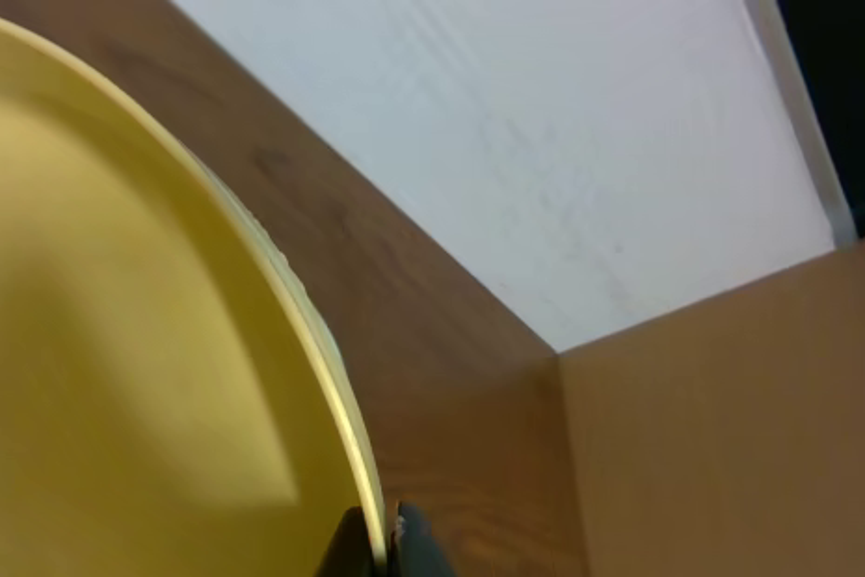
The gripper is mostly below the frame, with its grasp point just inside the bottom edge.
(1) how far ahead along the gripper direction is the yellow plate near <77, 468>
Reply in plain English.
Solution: The forward offset of the yellow plate near <77, 468> from the gripper's fingertips along the approach axis is 2.5 centimetres.
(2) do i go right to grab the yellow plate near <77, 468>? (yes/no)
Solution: no
